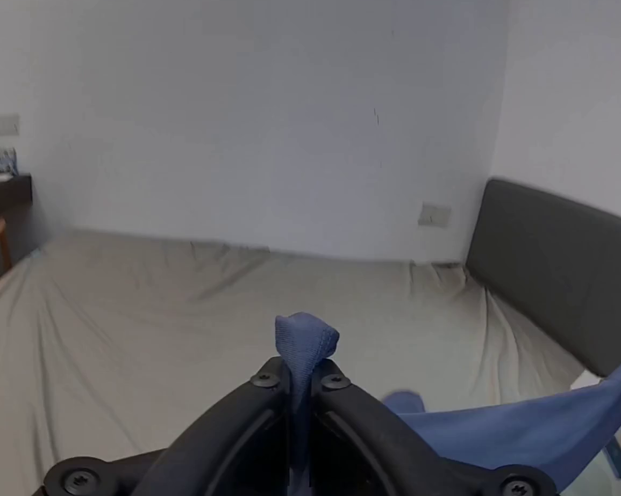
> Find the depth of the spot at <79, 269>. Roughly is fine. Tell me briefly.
Depth: 0.88 metres.
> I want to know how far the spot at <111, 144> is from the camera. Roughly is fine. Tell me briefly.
About 1.08 metres.
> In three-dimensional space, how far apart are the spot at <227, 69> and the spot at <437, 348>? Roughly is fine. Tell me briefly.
Roughly 1.25 metres in a straight line.
